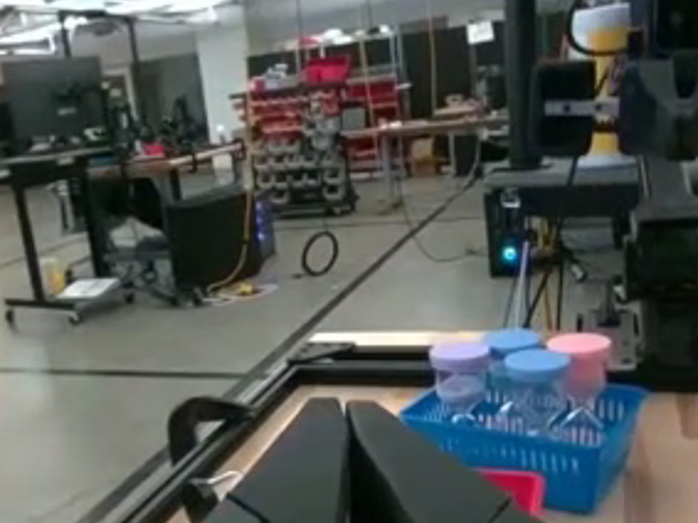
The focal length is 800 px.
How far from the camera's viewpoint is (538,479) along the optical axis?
0.51m

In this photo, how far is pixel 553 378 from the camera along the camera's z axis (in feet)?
1.83

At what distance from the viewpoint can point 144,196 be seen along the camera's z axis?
399.5 centimetres

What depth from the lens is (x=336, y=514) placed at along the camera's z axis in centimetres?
7.1

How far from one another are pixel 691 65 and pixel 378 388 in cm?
40.7

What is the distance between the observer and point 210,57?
4.98 meters

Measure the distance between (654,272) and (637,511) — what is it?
0.25 metres

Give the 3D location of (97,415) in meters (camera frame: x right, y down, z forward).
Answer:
(-0.859, 0.524, 2.628)

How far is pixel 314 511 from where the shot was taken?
0.07 metres

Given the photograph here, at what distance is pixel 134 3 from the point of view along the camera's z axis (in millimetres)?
4889

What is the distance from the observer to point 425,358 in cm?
82.9

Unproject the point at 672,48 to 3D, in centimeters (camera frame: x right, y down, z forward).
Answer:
(20.2, -13.4, 53.0)

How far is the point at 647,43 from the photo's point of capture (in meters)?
0.53

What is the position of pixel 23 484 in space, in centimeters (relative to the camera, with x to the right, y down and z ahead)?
(-95.1, 65.1, 221.8)
